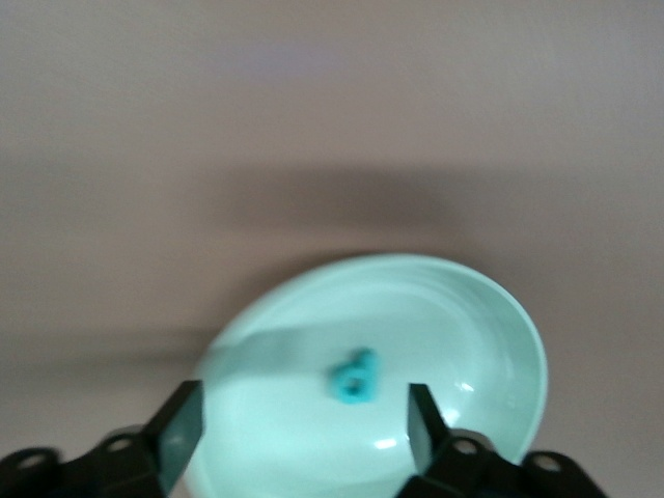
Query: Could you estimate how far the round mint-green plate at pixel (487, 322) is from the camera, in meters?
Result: 0.222 m.
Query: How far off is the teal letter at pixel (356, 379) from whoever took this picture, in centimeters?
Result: 22.3 cm.
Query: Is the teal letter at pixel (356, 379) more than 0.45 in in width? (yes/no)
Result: Yes.
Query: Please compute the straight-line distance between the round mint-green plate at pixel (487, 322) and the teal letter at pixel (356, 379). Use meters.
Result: 0.079 m.
